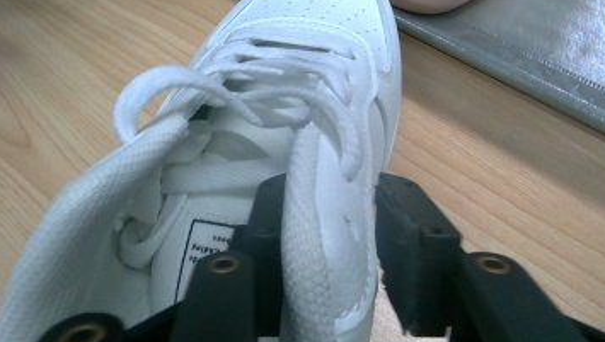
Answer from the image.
### how much further is pixel (x=23, y=194) than pixel (x=455, y=242) from the cam
In centimetres, please. Roughly is fine. Number only.
11

### how much further is pixel (x=16, y=99) than pixel (x=392, y=235) from the cam
In centimetres, please. Roughly is fine. Number only.
13

### how much further is pixel (x=178, y=38) than pixel (x=416, y=208) from the cam
In centimetres, please. Roughly is fine. Number only.
16

### how far away is pixel (x=522, y=21) from the camera in this shot
In centimetres, please. Roughly is fine. Number only.
24

### Can you measure pixel (x=16, y=99) to pixel (x=522, y=21) (centimetres)? Roughly is fine. Number only.
31

